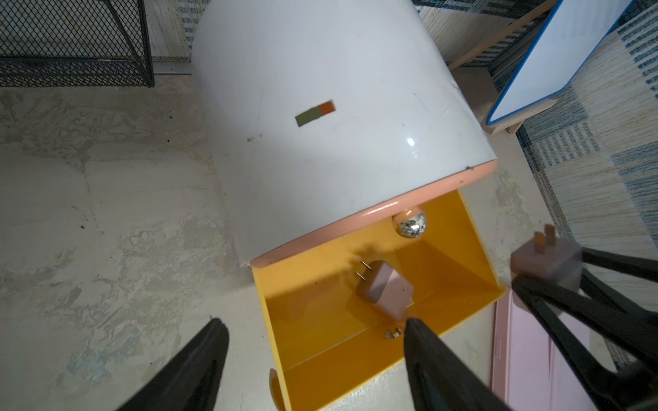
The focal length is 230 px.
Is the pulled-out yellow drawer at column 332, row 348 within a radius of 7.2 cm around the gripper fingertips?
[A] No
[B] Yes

[A]

